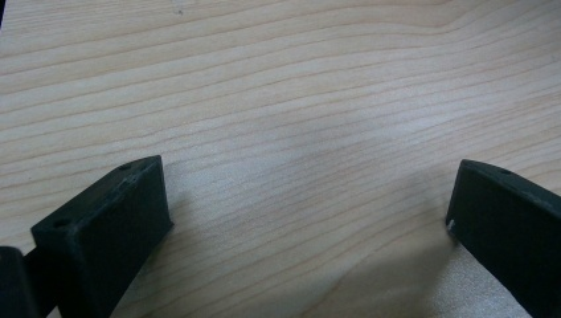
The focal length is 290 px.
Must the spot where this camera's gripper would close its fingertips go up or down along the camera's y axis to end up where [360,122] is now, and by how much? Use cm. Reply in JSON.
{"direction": "up", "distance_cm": 2.2}

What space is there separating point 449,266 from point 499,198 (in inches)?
1.39

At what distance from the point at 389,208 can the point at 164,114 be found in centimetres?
9.2

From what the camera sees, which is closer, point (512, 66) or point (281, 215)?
point (281, 215)

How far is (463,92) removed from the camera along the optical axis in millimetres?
121

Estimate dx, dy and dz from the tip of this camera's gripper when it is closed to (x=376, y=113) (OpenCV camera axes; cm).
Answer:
(2.9, -2.6, 0.2)

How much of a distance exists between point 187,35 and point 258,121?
5.7cm

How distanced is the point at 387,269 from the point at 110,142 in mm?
109

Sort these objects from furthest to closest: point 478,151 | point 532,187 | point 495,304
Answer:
point 478,151 > point 495,304 > point 532,187

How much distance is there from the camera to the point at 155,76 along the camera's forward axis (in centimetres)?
12.2

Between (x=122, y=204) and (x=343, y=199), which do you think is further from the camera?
(x=343, y=199)

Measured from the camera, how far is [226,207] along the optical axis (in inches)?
3.91

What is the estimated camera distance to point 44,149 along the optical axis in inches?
4.21

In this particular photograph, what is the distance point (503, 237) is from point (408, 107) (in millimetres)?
63

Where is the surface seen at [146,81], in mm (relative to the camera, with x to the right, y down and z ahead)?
(-57, -33, 121)

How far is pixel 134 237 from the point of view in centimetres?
7.0

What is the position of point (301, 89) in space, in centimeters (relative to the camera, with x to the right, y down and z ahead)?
(0.9, -2.9, 12.0)

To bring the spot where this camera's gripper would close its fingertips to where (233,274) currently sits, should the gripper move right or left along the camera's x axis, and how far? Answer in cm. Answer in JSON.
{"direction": "left", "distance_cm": 2.4}

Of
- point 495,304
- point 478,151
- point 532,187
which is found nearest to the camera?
point 532,187

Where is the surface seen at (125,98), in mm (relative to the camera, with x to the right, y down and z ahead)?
(-64, -25, 117)

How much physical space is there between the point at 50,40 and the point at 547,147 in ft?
0.701

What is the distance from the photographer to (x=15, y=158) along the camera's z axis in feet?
0.344

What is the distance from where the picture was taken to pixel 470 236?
78mm

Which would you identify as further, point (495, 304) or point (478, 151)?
point (478, 151)

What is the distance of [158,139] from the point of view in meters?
0.110

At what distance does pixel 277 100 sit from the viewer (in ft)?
0.387

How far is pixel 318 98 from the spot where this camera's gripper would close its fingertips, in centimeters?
3.3
